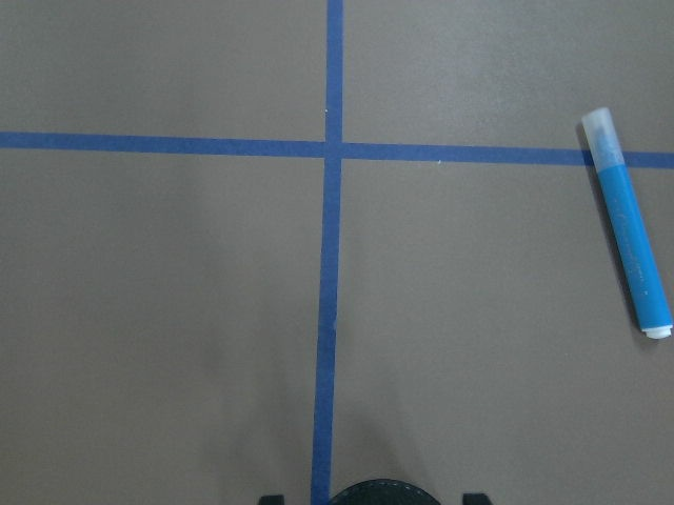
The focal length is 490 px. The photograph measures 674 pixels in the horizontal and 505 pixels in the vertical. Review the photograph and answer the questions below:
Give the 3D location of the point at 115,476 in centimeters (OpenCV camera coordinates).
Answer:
(-11.6, 11.6, 25.5)

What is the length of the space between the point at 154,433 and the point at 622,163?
299 mm

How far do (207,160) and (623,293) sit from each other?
25.1cm

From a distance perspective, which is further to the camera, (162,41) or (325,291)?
(162,41)

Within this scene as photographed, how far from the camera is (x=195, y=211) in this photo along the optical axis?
11.11 inches

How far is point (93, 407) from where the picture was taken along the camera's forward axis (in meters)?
0.261

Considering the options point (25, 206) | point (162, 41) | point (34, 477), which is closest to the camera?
point (34, 477)

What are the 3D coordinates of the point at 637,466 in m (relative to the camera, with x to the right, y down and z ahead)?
(0.160, 0.113, 0.259)

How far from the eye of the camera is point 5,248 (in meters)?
0.277

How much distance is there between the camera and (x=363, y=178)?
28.7cm

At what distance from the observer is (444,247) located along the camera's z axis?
0.280 metres

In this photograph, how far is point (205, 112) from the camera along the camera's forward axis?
29.4 centimetres

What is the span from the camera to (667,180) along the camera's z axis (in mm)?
289

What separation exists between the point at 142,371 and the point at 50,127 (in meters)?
0.157

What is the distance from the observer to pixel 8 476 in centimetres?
25.4

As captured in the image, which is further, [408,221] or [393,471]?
[408,221]

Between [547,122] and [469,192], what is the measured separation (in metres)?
0.066

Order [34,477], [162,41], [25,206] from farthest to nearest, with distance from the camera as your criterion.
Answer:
[162,41], [25,206], [34,477]

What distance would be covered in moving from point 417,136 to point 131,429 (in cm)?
23.0

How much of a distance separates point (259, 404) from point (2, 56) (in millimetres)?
264

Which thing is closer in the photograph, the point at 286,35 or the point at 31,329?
the point at 31,329

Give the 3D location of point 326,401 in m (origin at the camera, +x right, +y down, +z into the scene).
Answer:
(-0.005, 0.079, 0.263)

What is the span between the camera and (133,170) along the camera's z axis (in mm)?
287
